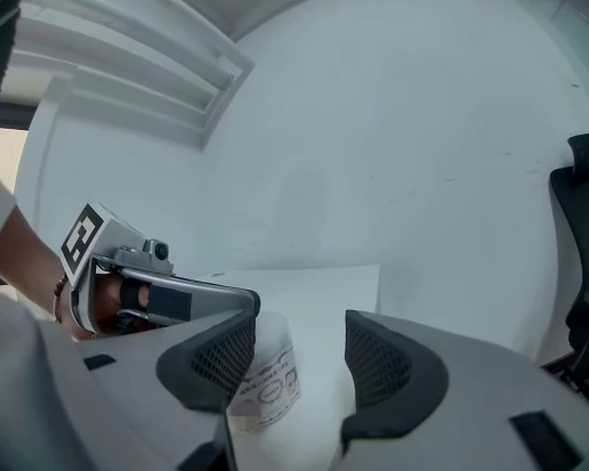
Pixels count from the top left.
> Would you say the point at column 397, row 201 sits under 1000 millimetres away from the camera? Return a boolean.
True
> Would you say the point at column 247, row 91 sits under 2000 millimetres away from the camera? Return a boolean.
True
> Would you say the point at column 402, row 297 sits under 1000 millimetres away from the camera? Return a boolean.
True
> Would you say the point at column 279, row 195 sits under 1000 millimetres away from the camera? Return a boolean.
True
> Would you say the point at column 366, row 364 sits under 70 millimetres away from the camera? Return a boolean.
False
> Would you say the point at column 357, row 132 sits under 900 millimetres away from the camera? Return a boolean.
True
